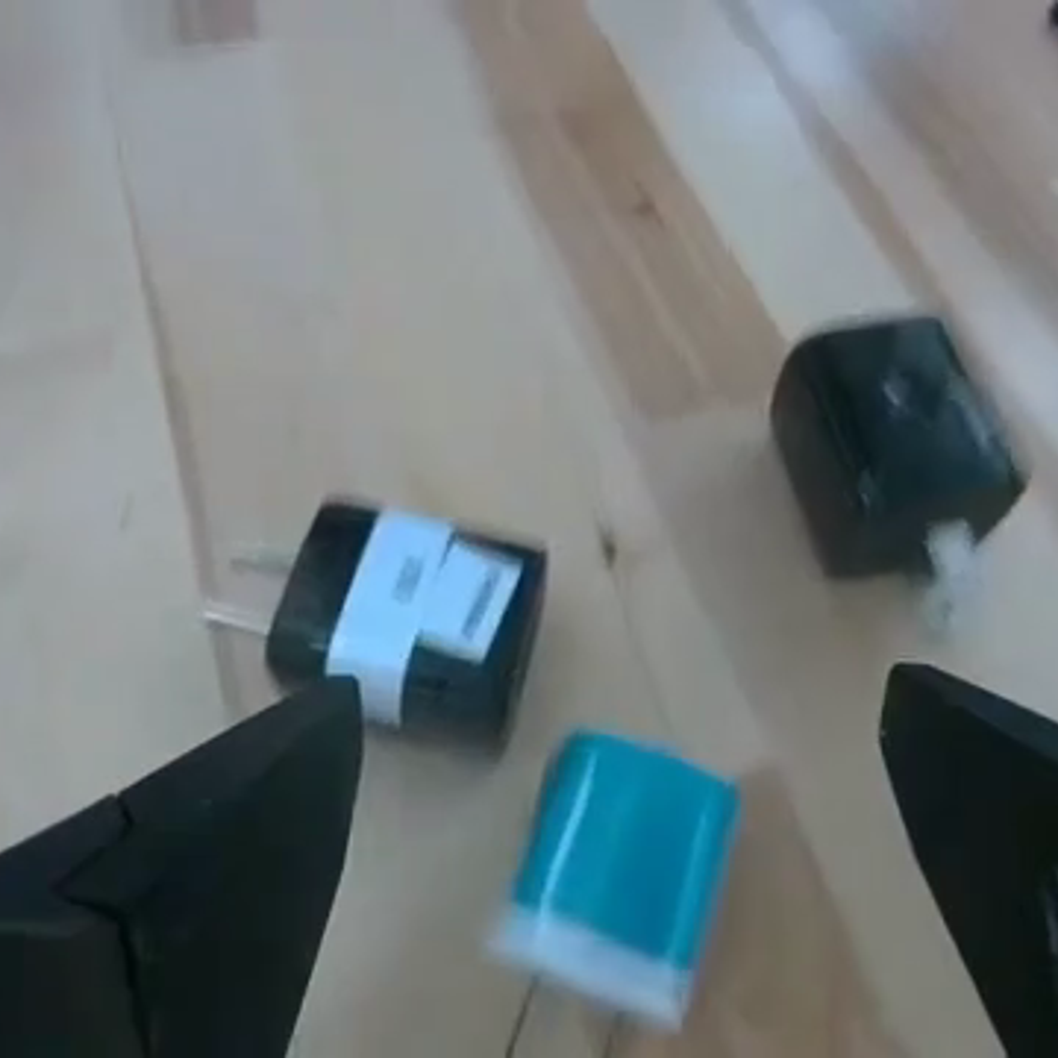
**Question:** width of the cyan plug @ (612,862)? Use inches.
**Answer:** 1.1 in

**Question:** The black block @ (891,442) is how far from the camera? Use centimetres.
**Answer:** 16.6 cm

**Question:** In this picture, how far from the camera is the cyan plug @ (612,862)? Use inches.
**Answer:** 5.3 in

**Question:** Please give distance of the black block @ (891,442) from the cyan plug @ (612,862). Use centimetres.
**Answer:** 8.7 cm

